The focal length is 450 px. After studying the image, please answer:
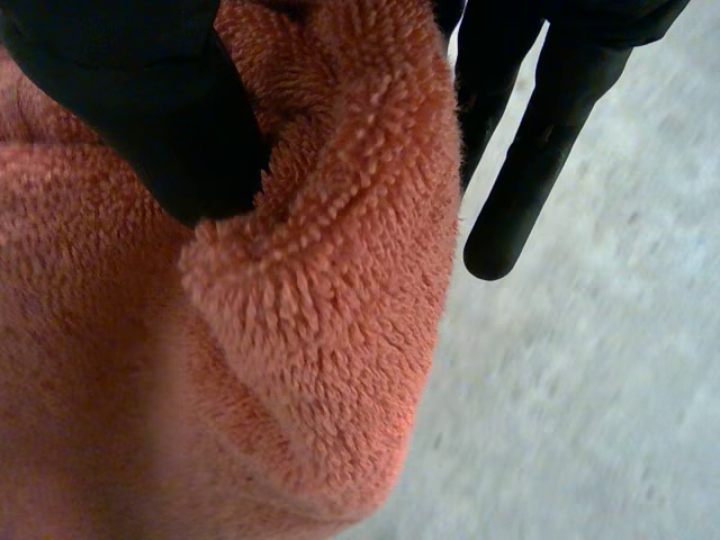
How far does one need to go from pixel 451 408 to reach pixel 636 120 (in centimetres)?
53.0

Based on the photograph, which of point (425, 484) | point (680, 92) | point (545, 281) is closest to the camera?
point (425, 484)

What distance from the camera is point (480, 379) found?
51.7 cm

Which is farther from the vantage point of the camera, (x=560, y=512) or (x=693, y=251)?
(x=693, y=251)

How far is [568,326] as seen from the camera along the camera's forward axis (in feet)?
1.838

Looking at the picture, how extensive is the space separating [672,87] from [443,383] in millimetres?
625

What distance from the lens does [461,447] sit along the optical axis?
0.493 m

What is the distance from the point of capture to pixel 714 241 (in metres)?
0.651

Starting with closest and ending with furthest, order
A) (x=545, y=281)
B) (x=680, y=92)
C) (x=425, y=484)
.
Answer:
(x=425, y=484), (x=545, y=281), (x=680, y=92)

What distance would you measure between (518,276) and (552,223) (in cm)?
9.7

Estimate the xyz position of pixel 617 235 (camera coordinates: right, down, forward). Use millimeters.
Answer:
(363, -43, 613)

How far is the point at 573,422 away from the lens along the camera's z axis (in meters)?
0.530

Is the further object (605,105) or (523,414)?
(605,105)

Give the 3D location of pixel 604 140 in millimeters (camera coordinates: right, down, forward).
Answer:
(367, -187, 650)

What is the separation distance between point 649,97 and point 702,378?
16.93 inches

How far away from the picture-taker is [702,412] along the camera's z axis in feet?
1.884

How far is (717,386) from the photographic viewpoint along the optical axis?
589mm

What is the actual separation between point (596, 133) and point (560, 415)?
16.13 inches

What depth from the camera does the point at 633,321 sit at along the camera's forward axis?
1.919 feet

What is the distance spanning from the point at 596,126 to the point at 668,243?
0.652 feet

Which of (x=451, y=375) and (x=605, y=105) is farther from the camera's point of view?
(x=605, y=105)

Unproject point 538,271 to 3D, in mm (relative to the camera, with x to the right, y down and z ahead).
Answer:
(234, 7, 569)

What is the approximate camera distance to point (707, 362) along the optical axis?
1.953 feet
